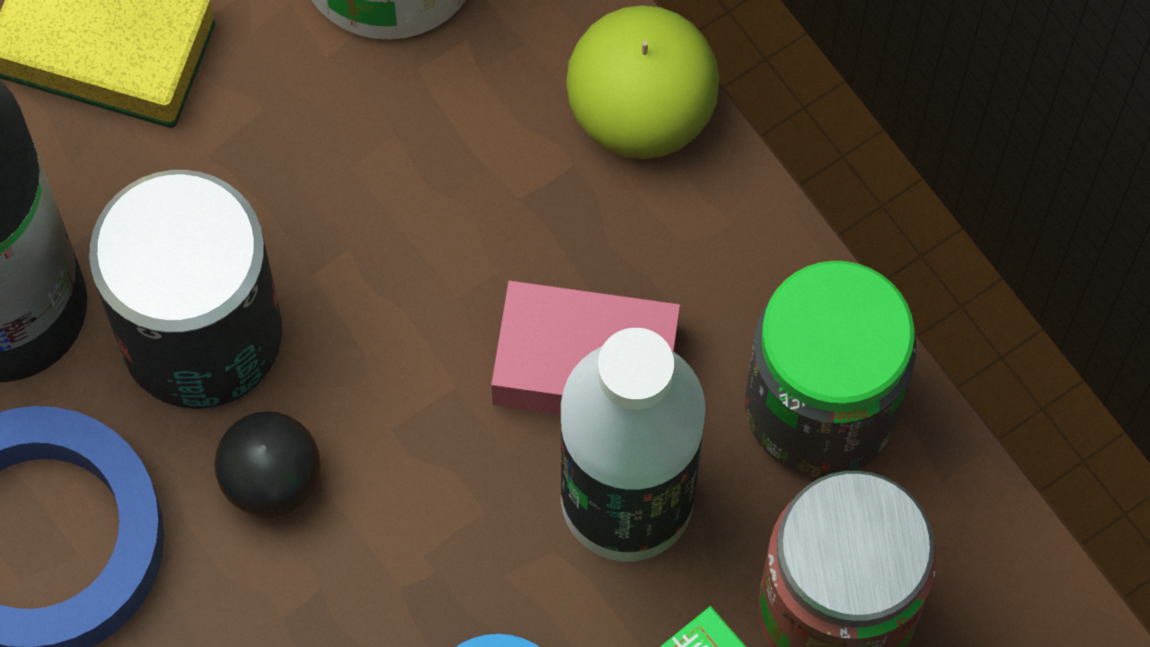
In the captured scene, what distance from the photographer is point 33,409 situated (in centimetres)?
148.1

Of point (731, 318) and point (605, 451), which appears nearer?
point (605, 451)

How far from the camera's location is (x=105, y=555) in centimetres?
148.3

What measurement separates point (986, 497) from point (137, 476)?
377mm

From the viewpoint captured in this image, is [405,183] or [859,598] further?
[405,183]

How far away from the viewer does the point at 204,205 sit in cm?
142.2

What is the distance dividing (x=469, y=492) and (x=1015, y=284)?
1.001m

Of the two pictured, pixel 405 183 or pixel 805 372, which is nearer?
pixel 805 372

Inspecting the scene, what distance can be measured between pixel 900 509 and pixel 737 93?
3.720 feet

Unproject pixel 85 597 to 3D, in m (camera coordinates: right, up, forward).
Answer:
(-0.212, -0.119, 1.452)

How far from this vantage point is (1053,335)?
241.2cm

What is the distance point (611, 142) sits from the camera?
151.4cm

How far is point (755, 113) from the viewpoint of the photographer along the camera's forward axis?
2481 millimetres

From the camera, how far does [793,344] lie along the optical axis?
141.0 centimetres

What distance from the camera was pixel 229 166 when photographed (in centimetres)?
154.8

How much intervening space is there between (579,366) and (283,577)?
19.2 cm

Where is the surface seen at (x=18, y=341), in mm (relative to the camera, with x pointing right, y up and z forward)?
(-245, -8, 1468)
